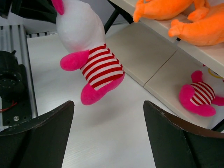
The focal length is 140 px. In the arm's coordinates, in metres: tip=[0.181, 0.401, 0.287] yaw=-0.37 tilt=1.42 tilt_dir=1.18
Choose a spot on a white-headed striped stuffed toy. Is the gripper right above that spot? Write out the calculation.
White-headed striped stuffed toy: pixel (87, 52)
Going straight down, the gripper lands at: (94, 142)
Error right in the image ≈ -0.030 m
Error up in the image ≈ 0.112 m
Image right, in the arm's axes = (cos(yaw), sin(yaw)) = (cos(-0.37), sin(-0.37)) = (0.932, -0.362)
Image up, in the arm's axes = (-sin(yaw), cos(yaw)) = (0.362, 0.932)
Move = error right × image right + error up × image up = -0.030 × (0.932, -0.362) + 0.112 × (0.362, 0.932) = (0.013, 0.115) m
Goal = tip + move = (0.181, 0.401) + (0.013, 0.115) = (0.194, 0.516) m
Length of the move = √(0.013² + 0.115²) = 0.116 m
Lined up (within 0.02 m)? 0.116 ≥ 0.02, so no
